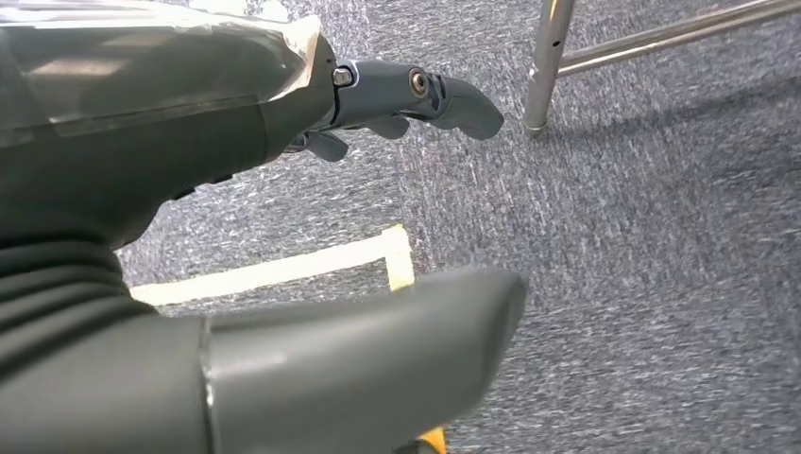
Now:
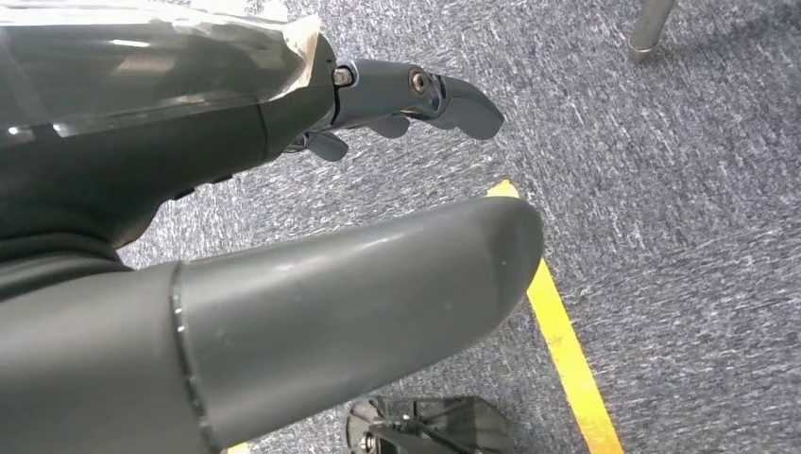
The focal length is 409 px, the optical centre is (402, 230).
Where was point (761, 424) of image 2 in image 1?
out of view
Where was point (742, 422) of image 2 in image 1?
out of view
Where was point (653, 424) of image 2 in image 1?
out of view
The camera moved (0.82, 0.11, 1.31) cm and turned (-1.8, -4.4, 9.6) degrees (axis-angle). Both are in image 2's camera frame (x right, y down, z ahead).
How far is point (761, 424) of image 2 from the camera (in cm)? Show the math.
In image 1: out of view, so can't triangulate
Estimated depth ≈ 44.1 cm
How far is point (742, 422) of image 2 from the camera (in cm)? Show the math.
In image 1: out of view, so can't triangulate
Estimated depth ≈ 44.5 cm
